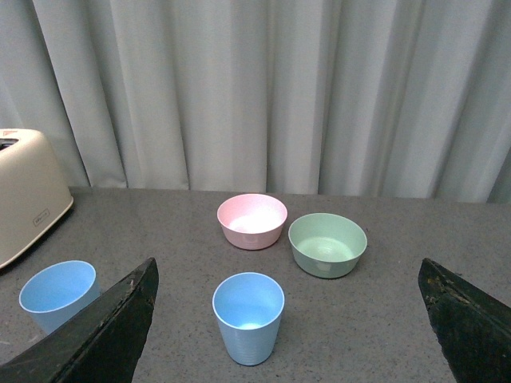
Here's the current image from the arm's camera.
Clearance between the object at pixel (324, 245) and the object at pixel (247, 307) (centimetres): 9.8 cm
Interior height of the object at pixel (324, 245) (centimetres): 4.5 cm
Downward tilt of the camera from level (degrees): 30 degrees
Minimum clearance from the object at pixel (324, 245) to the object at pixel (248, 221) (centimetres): 1.1 cm
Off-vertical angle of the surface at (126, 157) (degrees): 1 degree
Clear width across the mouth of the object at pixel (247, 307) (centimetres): 7.4 cm
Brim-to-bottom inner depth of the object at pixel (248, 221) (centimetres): 4.3 cm
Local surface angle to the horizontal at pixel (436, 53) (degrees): 88 degrees
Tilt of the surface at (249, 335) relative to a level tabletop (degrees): 85 degrees
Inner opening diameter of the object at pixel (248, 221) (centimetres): 11.7 cm
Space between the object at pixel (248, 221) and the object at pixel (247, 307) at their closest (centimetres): 12.7 cm
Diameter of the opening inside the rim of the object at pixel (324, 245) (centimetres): 11.4 cm
